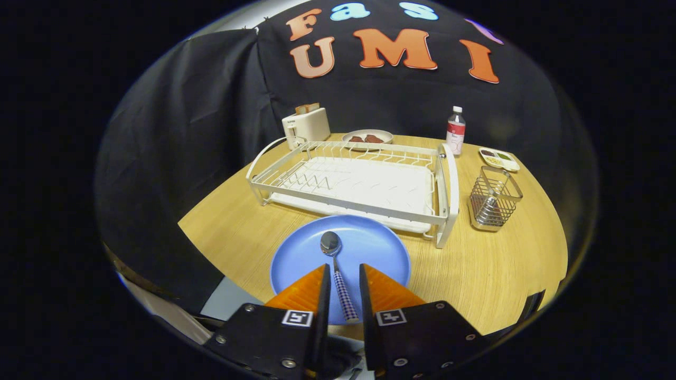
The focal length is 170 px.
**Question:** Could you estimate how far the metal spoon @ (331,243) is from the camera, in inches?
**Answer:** Estimated at 9.0 inches.

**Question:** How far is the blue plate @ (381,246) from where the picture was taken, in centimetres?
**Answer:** Depth: 22.5 centimetres.

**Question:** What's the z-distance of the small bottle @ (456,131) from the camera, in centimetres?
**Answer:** The small bottle @ (456,131) sits about 37.8 centimetres away.

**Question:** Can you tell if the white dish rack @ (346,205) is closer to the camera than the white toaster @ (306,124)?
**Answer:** Yes.

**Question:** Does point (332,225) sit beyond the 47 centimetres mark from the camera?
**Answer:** No.

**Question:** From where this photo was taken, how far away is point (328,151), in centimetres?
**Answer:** That's 55.5 centimetres.

